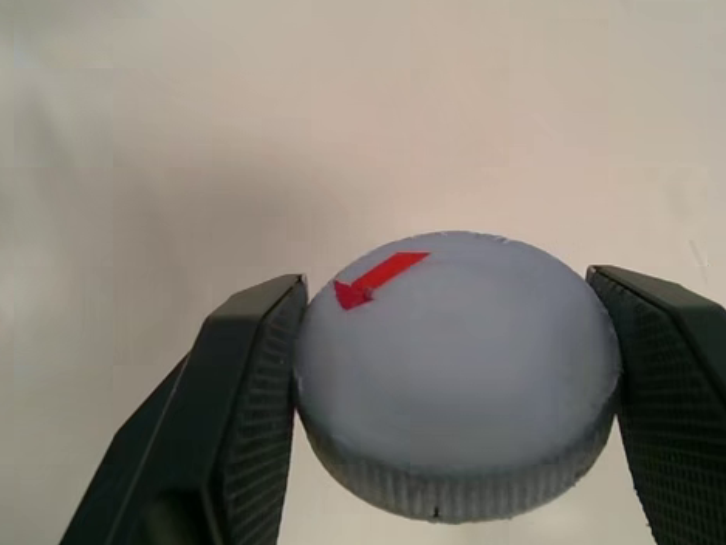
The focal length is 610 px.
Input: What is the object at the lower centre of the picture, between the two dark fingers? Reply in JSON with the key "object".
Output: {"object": "round pale grey lid or cap with ridged sides"}
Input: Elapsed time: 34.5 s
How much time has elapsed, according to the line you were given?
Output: The elapsed time is 34.5 s.
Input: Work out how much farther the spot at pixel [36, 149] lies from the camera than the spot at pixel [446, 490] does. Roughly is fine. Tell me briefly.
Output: 162 mm behind.
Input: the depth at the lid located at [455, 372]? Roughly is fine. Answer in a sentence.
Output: It's about 79 mm away.
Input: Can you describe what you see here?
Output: A round, pale grey cap-like object with ridged sides and a red mark on top is between two dark gripper fingers, above a plain pale surface.
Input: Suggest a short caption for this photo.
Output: Round lid held in a gripper
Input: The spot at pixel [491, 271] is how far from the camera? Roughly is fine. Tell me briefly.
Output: Roughly 93 mm from the viewpoint.
